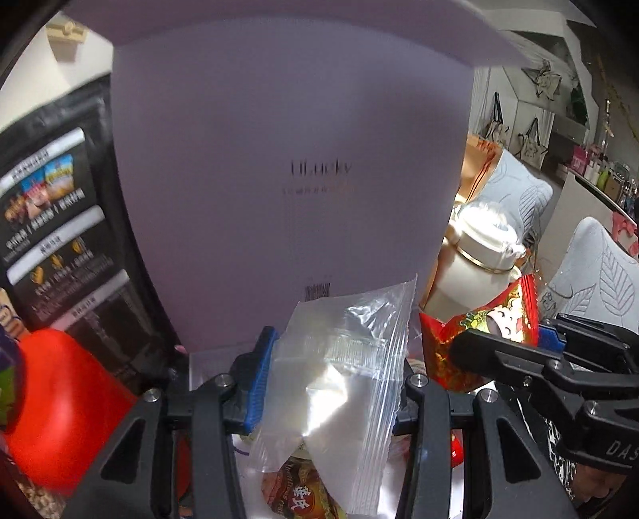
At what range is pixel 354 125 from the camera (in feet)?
0.371

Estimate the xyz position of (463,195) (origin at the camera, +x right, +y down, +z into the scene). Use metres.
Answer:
(0.119, -0.061, 0.168)

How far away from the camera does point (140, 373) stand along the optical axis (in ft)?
0.510

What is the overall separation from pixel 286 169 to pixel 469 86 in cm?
14.2

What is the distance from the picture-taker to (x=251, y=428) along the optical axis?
6.2 cm

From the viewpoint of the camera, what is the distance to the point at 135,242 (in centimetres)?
13.0

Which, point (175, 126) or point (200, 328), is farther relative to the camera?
point (200, 328)

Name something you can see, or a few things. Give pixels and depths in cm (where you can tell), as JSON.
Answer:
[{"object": "brown packet", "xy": [300, 491]}, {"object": "lilac box lid", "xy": [288, 168], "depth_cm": 11.8}, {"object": "black printed pouch", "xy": [52, 224]}, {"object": "red snack packet", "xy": [440, 341], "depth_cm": 10.0}, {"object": "clear zip bag", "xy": [340, 383]}]

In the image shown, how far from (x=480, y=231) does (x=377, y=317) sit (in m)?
0.163

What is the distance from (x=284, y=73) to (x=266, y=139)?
3.6 centimetres

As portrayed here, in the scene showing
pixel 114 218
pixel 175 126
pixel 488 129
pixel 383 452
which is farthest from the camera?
pixel 488 129

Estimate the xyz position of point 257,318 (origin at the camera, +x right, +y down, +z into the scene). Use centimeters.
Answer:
(-4.4, 3.5, 17.4)

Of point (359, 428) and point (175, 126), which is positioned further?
point (175, 126)

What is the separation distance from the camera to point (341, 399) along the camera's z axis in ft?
0.233

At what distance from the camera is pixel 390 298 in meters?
0.095

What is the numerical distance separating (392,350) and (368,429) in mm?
30

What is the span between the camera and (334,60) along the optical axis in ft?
0.288

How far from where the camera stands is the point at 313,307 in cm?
9.8
